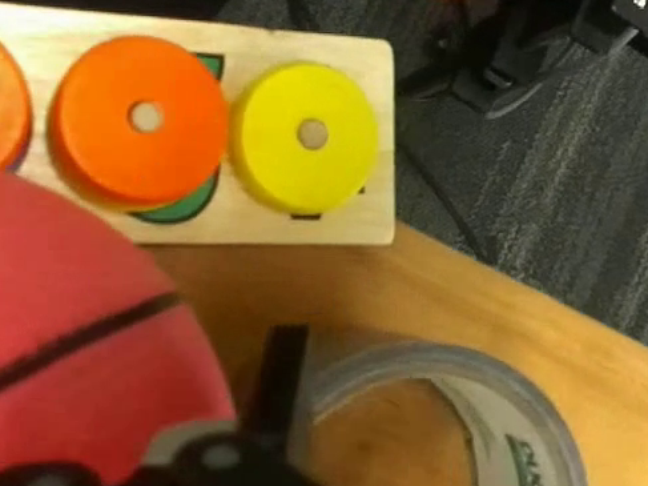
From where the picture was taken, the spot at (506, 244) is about 127.6 cm away.
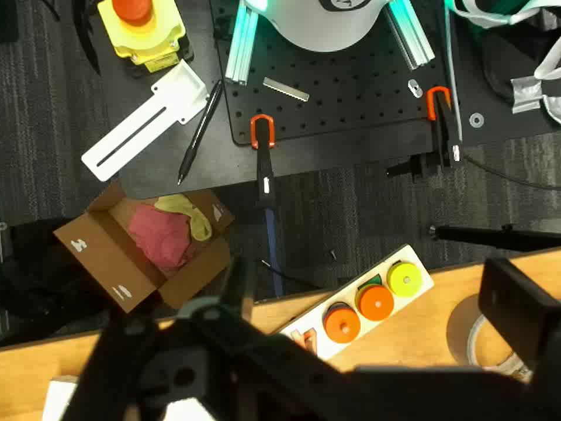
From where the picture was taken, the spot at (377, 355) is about 46.9 cm away.
